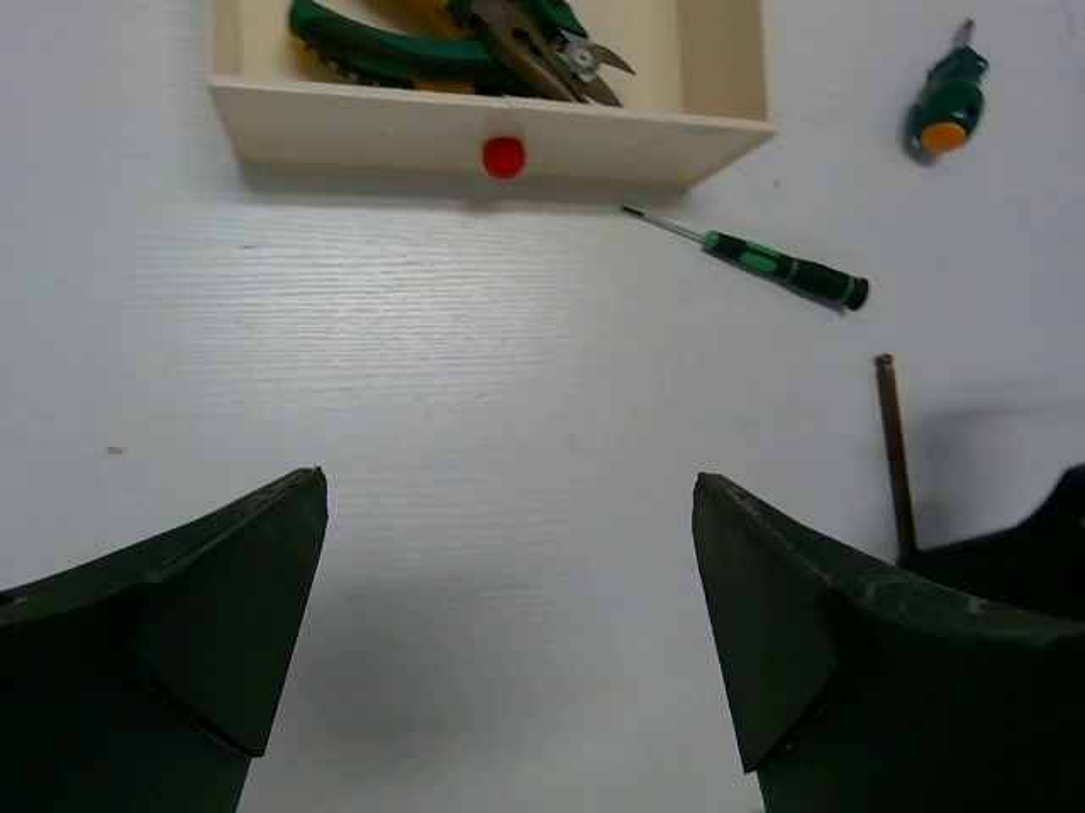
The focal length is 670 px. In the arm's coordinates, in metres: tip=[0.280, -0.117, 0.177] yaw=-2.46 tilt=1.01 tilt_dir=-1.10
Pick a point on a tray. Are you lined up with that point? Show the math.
Tray: at (375, 143)
Where the gripper would land if lowered straight down: (410, 479)
Error right in the image ≈ -0.022 m
Error up in the image ≈ 0.139 m
Image right, in the arm's axes = (cos(yaw), sin(yaw)) = (cos(-2.46), sin(-2.46)) = (-0.777, -0.630)
Image up, in the arm's axes = (-sin(yaw), cos(yaw)) = (0.630, -0.777)
Move = error right × image right + error up × image up = -0.022 × (-0.777, -0.630) + 0.139 × (0.630, -0.777) = (0.105, -0.094) m
New position = tip + move = (0.280, -0.117) + (0.105, -0.094) = (0.385, -0.211) m
Length of the move = √(0.105² + (-0.094)²) = 0.141 m
Lined up (within 0.02 m)? 0.141 ≥ 0.02, so no
